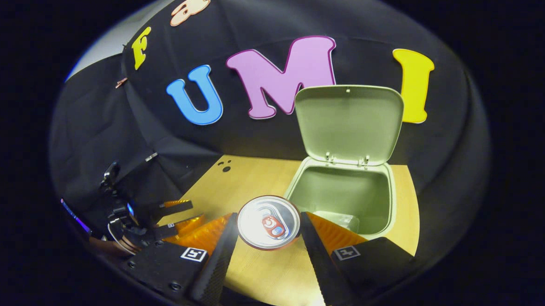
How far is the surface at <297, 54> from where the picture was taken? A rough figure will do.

Looks like 33 centimeters.

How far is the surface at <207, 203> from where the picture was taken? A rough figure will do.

Looks like 64 centimeters.

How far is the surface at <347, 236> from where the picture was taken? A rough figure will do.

Looks like 9 centimeters.

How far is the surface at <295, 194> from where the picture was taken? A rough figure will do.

Looks like 29 centimeters.

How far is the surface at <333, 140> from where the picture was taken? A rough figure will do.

Looks like 28 centimeters.

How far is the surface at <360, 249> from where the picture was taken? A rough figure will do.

Looks like 6 centimeters.

